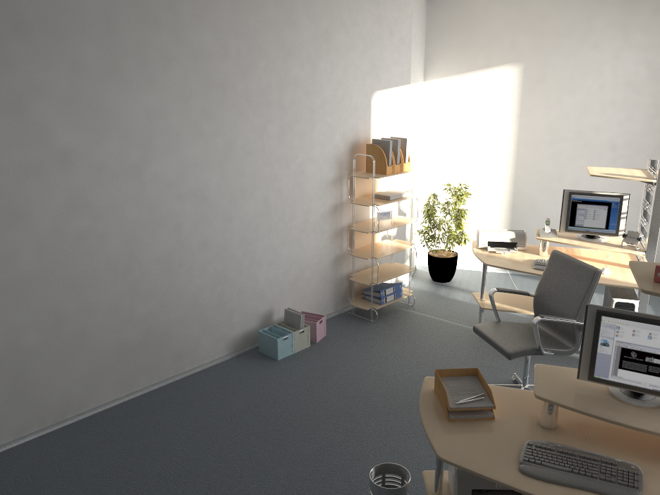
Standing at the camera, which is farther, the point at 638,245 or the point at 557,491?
the point at 638,245

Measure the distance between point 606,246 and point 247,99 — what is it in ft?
10.4

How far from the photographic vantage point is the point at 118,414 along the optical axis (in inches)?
173

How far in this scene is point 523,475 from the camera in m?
2.56

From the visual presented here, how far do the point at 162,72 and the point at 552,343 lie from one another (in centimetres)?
326

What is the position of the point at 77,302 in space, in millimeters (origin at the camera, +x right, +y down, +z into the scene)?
(-1684, 365, 4179)

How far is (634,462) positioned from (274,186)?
11.3 ft

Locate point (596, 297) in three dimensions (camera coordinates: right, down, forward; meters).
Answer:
(2.76, 0.52, 6.48)

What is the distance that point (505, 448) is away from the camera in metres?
2.75

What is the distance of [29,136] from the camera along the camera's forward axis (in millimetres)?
3756

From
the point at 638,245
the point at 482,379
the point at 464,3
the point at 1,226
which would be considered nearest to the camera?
the point at 482,379

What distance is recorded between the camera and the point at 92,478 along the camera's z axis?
12.2 feet

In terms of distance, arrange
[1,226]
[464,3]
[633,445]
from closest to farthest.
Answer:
[633,445], [1,226], [464,3]

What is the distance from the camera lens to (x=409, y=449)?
3.96m

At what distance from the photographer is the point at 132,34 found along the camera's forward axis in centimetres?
409

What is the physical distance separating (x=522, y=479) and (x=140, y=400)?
2.97 metres

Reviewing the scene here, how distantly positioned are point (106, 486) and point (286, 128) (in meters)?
3.00

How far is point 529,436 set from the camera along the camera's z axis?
2827 mm

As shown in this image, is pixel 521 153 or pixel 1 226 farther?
pixel 521 153

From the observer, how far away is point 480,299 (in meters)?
5.67

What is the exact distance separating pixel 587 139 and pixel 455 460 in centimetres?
496

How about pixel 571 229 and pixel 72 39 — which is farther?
pixel 571 229

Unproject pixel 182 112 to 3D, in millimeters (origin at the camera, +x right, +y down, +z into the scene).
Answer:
(-1050, -960, 4463)
